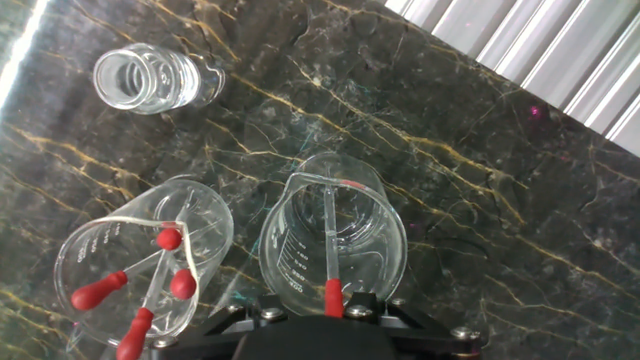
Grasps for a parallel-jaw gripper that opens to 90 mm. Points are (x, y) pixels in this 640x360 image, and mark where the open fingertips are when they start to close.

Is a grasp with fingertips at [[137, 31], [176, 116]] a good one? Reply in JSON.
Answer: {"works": true}

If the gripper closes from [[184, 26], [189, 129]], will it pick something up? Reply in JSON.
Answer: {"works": false, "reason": "slips"}

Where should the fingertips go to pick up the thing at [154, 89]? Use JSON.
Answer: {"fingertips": [[145, 26], [154, 129]]}

